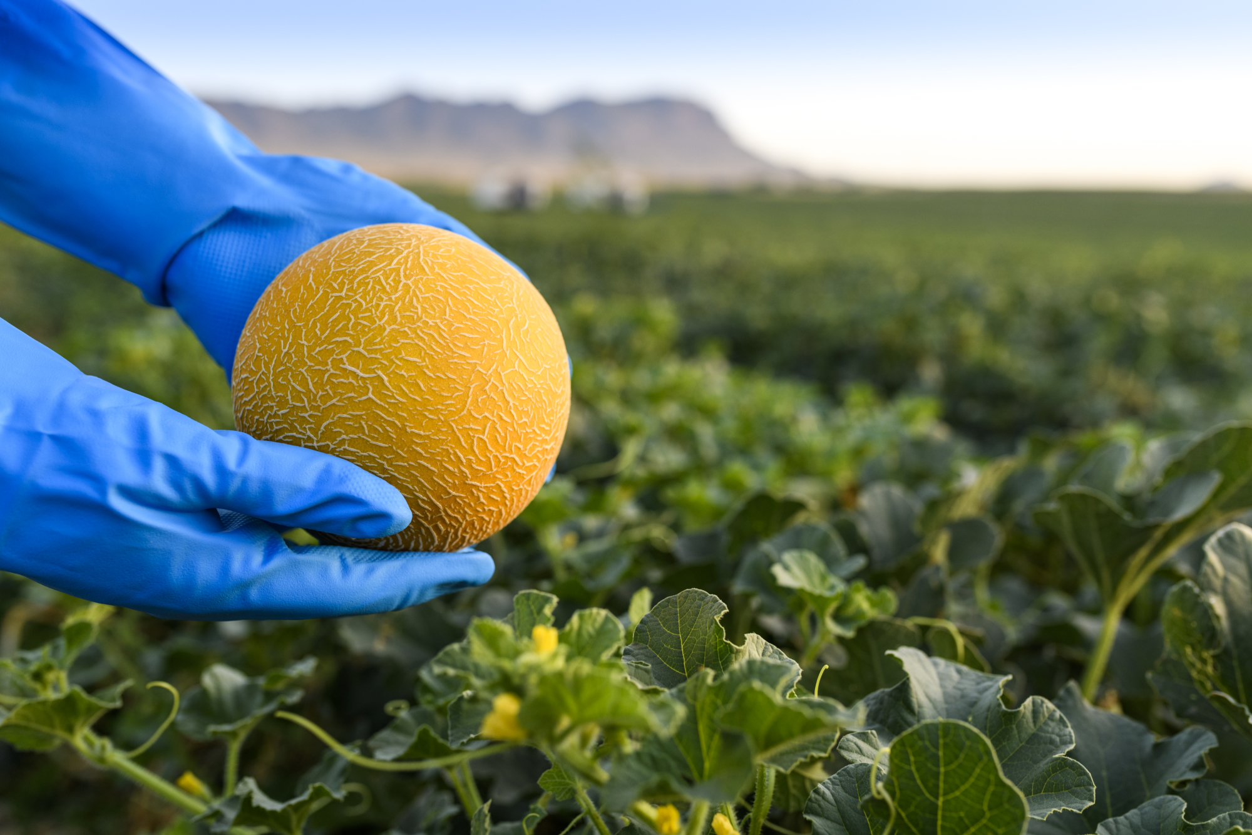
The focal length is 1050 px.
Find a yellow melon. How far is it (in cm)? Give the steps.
Pixel: (410, 376)
Endpoints: (270, 284), (551, 466)
Span in the image = sqrt((551 - 270)^2 + (466 - 284)^2) = 335 px
Physical span: about 15.2 cm
Depth = focal length * physical span / span in the image = 1050 * 15.2 / 335 = 47.6 cm
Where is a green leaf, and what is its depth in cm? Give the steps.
Pixel: (984, 710)
Endpoints: (891, 652), (1094, 785)
Span in the image = sqrt((1094 - 891)^2 + (785 - 652)^2) = 243 px
Physical span: about 8.5 cm
Depth = focal length * physical span / span in the image = 1050 * 8.5 / 243 = 36.7 cm
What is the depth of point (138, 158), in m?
0.659
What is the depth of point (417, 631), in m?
0.584
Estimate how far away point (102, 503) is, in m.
0.441
